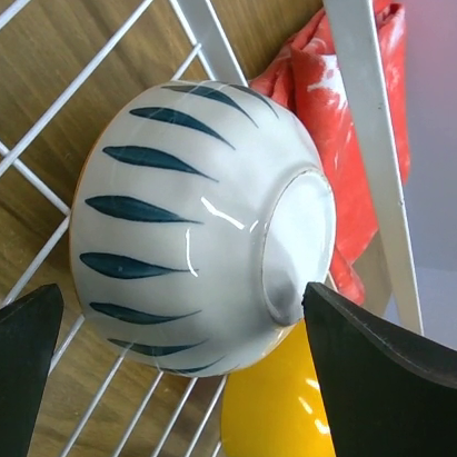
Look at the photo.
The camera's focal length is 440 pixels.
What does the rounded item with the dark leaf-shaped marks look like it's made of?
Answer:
Glazed ceramic
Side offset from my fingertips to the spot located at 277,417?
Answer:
right: 1.8 inches
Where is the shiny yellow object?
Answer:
It is next to the patterned bowl, partly behind the gripper's finger.
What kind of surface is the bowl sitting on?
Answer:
It is on a white wire rack, with a brown wood-look surface behind it.
